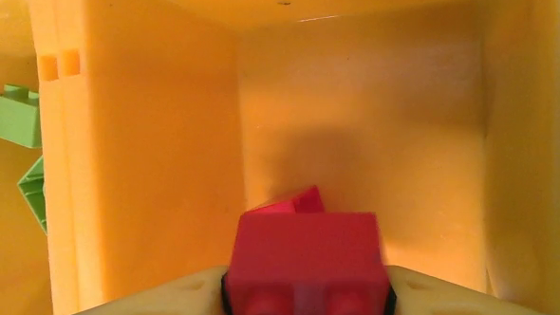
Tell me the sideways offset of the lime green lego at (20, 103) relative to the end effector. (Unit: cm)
left by 12.7 cm
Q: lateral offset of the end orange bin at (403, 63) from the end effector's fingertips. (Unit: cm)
right by 3.8 cm
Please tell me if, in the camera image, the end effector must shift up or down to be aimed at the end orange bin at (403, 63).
up
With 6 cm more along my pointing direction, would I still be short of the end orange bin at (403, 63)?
yes
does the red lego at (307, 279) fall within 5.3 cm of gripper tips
yes
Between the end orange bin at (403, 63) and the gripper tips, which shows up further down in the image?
the gripper tips
